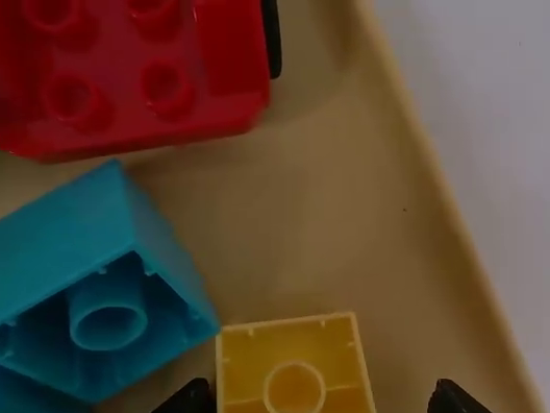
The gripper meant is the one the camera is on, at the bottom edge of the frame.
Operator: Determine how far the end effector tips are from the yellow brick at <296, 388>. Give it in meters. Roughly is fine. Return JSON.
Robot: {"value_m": 0.01}
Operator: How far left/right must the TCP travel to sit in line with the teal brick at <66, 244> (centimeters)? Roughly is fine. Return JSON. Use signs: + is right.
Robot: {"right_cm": -5}
